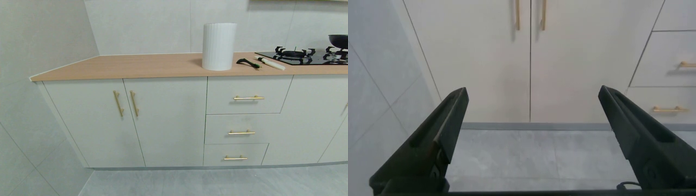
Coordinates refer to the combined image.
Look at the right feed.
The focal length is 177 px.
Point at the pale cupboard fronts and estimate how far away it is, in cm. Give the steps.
Position in the image: (576, 54)
Edges: (531, 61), (638, 61)
Apparent size = 638 - 531 = 107 px
True size ~ 39.6 cm
Depth = focal length * true size / apparent size = 177 * 39.6 / 107 = 65.5 cm
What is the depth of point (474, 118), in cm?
86.4
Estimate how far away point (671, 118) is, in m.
0.817
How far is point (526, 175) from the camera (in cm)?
77.8
